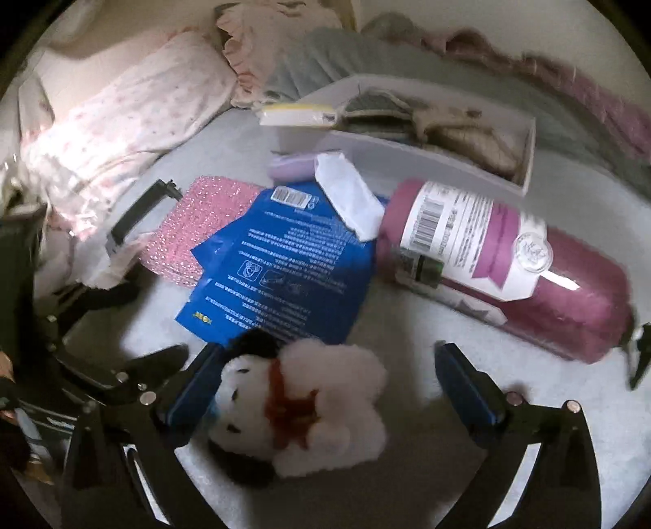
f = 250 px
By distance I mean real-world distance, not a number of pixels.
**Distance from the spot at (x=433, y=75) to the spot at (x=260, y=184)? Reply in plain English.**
About 27.8 cm.

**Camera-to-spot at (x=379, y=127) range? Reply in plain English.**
About 19.1 cm from the camera.

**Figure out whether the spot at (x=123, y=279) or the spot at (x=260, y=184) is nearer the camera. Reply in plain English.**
Closer: the spot at (x=123, y=279)

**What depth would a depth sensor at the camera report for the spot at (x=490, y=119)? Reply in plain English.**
Somewhere near 22.0 cm.

